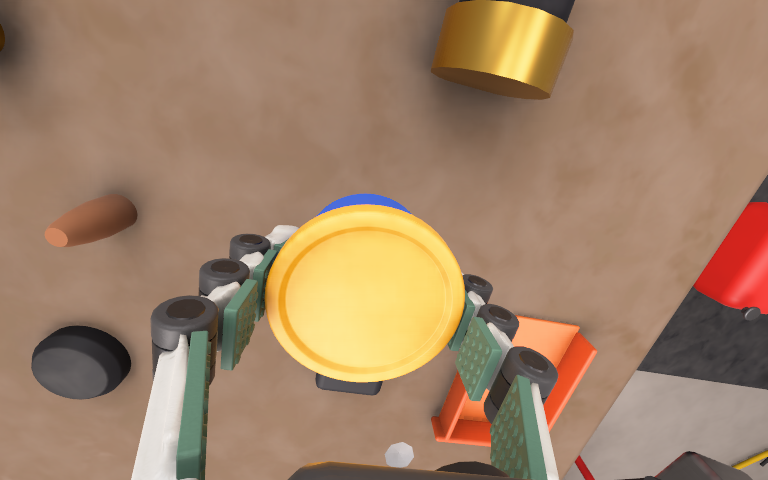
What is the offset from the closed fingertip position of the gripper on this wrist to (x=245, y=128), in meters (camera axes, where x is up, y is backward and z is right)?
(0.092, -0.071, -0.086)

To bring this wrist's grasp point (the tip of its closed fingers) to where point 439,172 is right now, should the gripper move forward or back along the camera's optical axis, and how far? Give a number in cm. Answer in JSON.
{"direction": "forward", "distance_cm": 9.2}

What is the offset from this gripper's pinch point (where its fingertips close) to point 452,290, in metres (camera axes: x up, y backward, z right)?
(-0.002, 0.034, 0.034)

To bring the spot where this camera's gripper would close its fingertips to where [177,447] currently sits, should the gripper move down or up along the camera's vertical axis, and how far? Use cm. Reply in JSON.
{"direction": "down", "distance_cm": 1.9}

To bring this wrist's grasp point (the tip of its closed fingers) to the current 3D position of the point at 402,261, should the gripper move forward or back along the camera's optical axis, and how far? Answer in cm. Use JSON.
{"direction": "back", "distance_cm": 3.8}

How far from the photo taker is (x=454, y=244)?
26.4 centimetres

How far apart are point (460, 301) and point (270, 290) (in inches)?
2.66

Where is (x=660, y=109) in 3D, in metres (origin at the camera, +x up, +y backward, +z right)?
(0.096, -0.234, 0.202)

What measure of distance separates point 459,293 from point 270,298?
0.220ft

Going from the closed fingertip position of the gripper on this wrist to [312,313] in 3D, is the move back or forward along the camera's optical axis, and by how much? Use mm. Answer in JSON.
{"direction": "back", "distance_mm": 32}

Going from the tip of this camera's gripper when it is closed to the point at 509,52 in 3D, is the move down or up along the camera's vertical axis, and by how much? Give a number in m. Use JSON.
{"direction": "up", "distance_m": 0.107}

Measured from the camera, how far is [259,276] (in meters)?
0.11

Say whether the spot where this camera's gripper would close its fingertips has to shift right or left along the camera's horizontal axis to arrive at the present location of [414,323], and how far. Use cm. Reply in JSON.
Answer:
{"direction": "right", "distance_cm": 2.1}

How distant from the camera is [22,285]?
25.1 cm

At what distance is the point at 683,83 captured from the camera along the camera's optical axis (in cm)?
22.8

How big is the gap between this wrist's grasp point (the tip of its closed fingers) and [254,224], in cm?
13.5

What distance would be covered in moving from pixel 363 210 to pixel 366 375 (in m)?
0.07

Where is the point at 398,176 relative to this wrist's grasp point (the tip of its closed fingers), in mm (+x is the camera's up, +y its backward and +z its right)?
(63, -91, 20)

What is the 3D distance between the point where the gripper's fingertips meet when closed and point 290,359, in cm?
19.3

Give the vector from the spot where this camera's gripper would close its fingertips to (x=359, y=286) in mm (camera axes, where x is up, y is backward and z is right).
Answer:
(-1, 35, 1)
